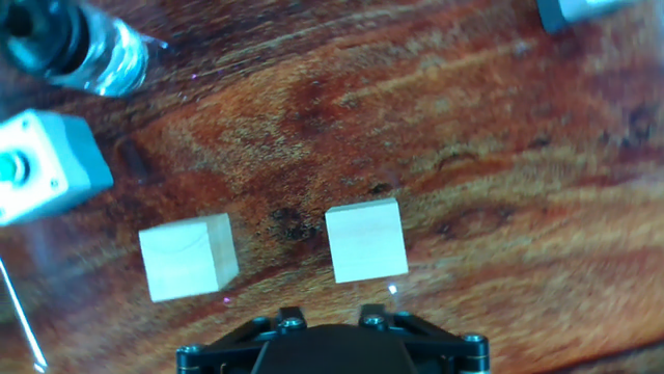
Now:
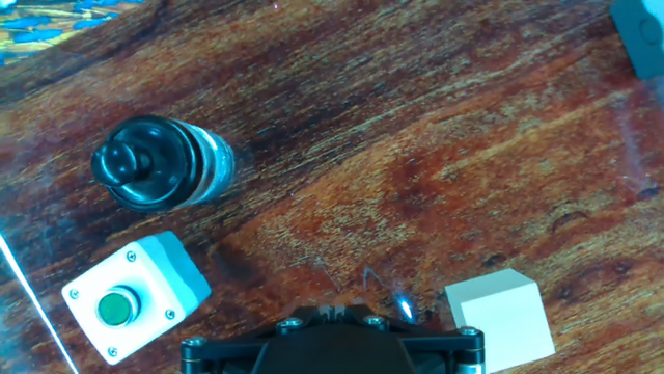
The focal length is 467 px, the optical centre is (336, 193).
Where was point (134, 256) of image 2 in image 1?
[28, 124]
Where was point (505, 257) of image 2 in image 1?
[391, 187]
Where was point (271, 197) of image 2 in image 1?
[178, 100]
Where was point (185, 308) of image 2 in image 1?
[71, 181]
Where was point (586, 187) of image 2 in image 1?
[478, 130]
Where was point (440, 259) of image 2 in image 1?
[330, 181]
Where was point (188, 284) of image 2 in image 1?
[82, 164]
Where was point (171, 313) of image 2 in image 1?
[55, 182]
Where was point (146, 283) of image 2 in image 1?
[36, 151]
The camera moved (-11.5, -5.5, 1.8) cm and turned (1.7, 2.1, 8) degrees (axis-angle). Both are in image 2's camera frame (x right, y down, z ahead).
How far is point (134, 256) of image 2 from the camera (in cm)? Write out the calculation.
Match in image 1: (28, 124)
Lens distortion: small
Corrected for the turn = (28, 124) rotated by (-1.7, -2.1, -8) degrees = (-2, 182)
Parallax in x = -2 - 134 = -136 px
Pixels from centre = -2 - 336 = -338 px
Depth = (focal length * move right - pixels from centre * move ahead) / parallax = (467 * (-11.5) - (-338) * 1.8) / (-136) = (-5370.5 - (-608.4)) / (-136) = -4762.1 / (-136) = 35.0 cm
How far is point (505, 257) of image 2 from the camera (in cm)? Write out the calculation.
Match in image 1: (391, 187)
Lens distortion: small
Corrected for the turn = (391, 187) rotated by (-1.7, -2.1, -8) degrees = (373, 194)
Parallax in x = 373 - 505 = -132 px
Pixels from centre = 373 - 336 = 37 px
Depth = (focal length * move right - pixels from centre * move ahead) / parallax = (467 * (-11.5) - 37 * 1.8) / (-132) = (-5370.5 - 66.6) / (-132) = -5437.1 / (-132) = 41.2 cm
